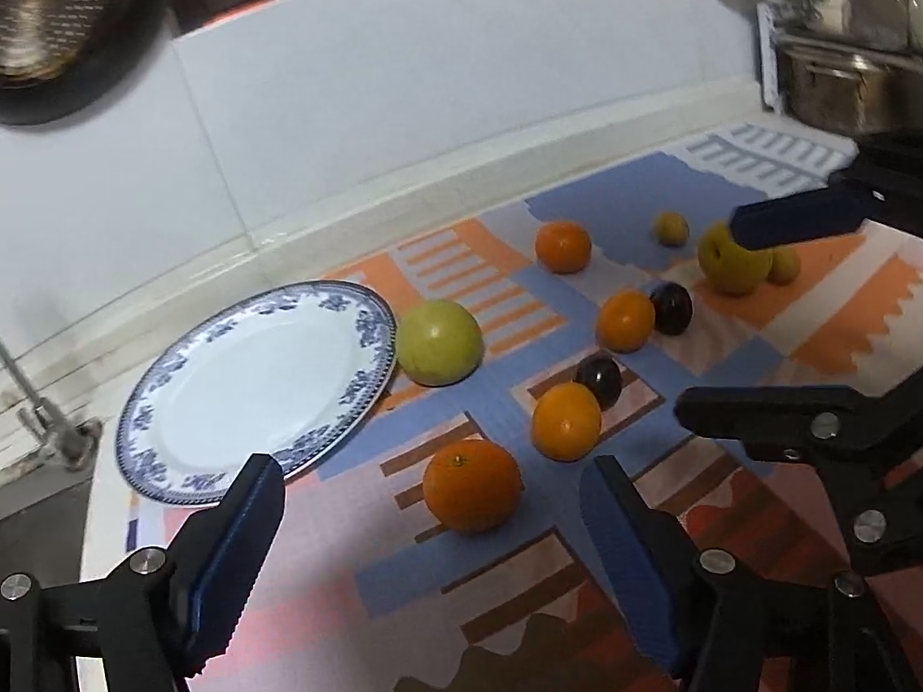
more distant: the blue-rimmed white plate at <259, 386> or the green apple at <439, 343>: The blue-rimmed white plate.
true width of the green apple at <439, 343>: 5.0 cm.
spatial distance the green apple at <439, 343> to the blue-rimmed white plate at <259, 386>: 14.1 cm.
